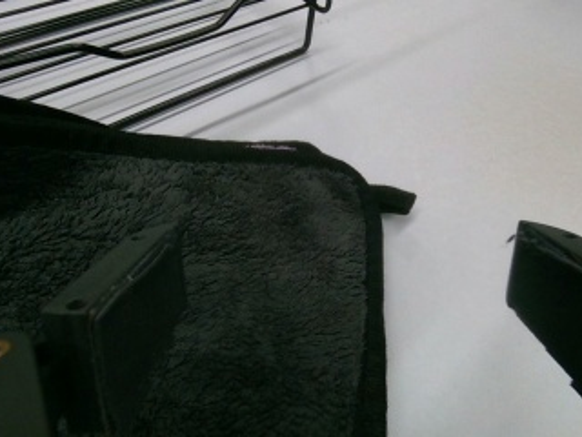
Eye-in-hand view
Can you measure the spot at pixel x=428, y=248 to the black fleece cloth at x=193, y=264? Taking depth into account, the spot at pixel x=428, y=248 and the black fleece cloth at x=193, y=264 are 101 mm apart.
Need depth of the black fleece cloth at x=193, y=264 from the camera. Looking through the camera, the black fleece cloth at x=193, y=264 is about 146 mm away.
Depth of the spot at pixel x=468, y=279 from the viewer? The scene depth at the spot at pixel x=468, y=279 is 166 mm.
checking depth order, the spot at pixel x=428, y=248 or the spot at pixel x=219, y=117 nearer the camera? Of the spot at pixel x=428, y=248 and the spot at pixel x=219, y=117, nearest the camera position is the spot at pixel x=428, y=248.
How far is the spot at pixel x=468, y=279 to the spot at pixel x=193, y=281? The distance separating the spot at pixel x=468, y=279 and the spot at pixel x=193, y=281 is roughly 113 mm.
